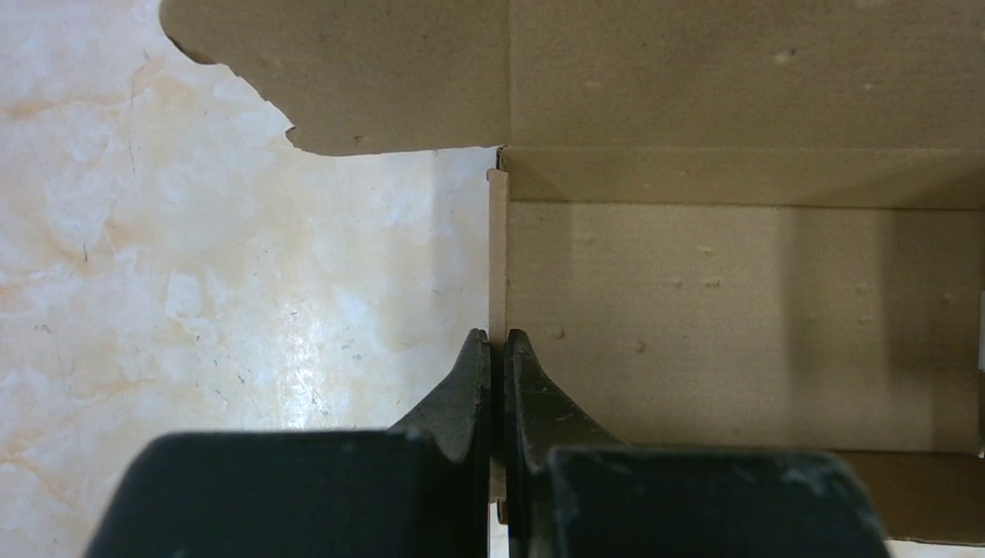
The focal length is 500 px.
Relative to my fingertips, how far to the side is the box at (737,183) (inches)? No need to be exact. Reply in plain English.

Just about 3 inches right.

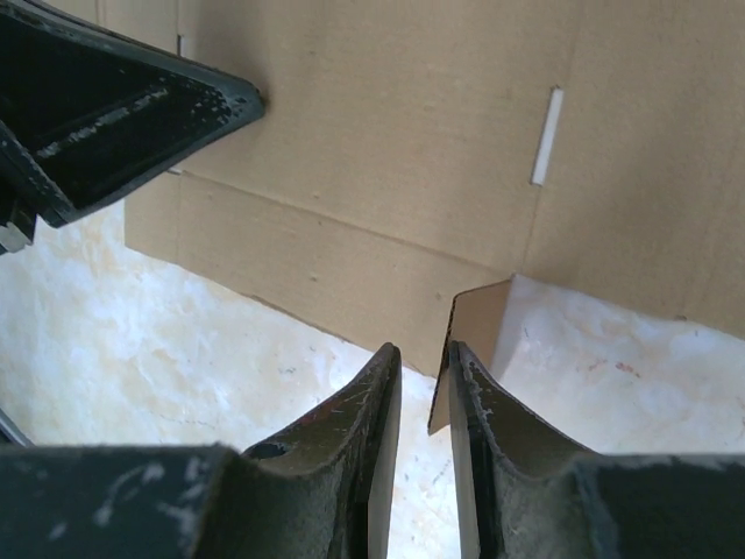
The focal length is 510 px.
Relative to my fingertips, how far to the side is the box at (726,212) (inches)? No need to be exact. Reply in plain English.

Just about 3 inches right.

